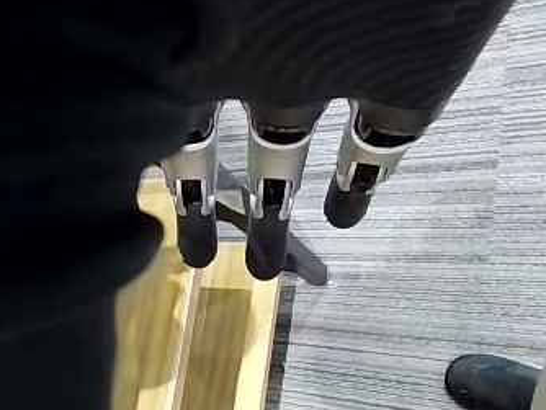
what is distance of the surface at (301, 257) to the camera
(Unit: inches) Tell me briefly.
Measured from the camera, the surface at (301, 257) is 21 inches away.
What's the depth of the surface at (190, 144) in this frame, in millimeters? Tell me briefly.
The distance between the lens and the surface at (190, 144) is 119 millimeters.
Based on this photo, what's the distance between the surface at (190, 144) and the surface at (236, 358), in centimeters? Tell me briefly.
Taking depth into account, the surface at (190, 144) and the surface at (236, 358) are 42 centimeters apart.
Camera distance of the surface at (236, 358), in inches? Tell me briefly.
In camera coordinates, the surface at (236, 358) has a depth of 20 inches.
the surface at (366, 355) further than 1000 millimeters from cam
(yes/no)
no
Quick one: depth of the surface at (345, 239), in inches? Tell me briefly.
The depth of the surface at (345, 239) is 24 inches.
